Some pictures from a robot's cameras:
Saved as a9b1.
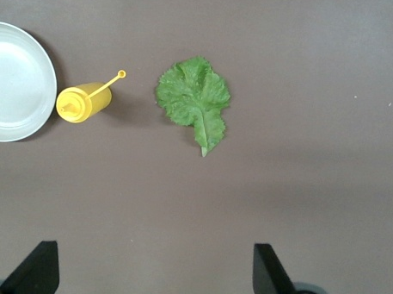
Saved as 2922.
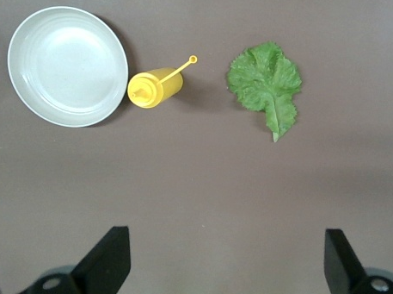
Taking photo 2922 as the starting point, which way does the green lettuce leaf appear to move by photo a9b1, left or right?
left

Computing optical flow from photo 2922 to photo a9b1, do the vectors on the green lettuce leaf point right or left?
left

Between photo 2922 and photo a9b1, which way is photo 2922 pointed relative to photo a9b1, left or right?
left

